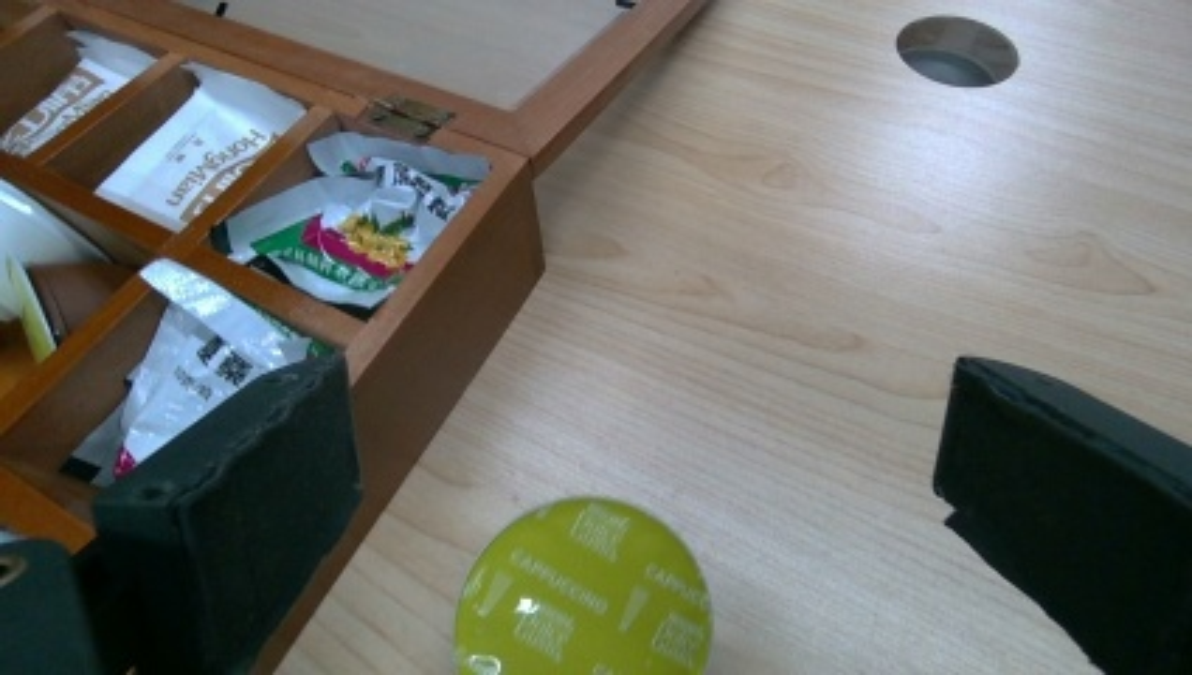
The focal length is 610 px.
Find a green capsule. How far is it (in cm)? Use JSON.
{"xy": [583, 592], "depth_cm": 12.7}
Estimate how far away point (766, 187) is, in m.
0.229
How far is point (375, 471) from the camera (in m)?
0.160
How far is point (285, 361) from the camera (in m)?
0.141
